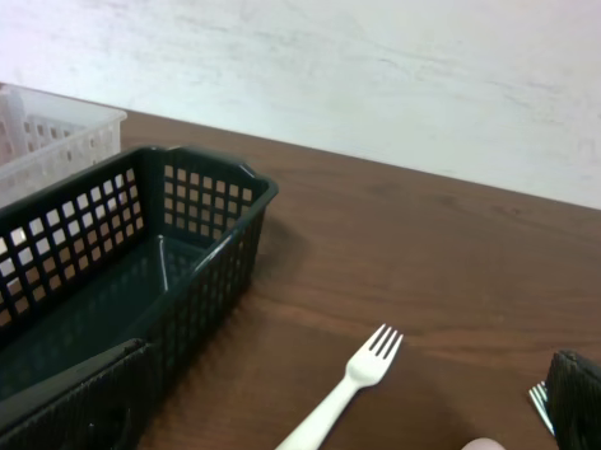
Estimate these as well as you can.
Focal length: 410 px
From fingertips to the white plastic fork at pixel [371, 361], what's the distance? Reply in plain English.
It's 0.22 m.
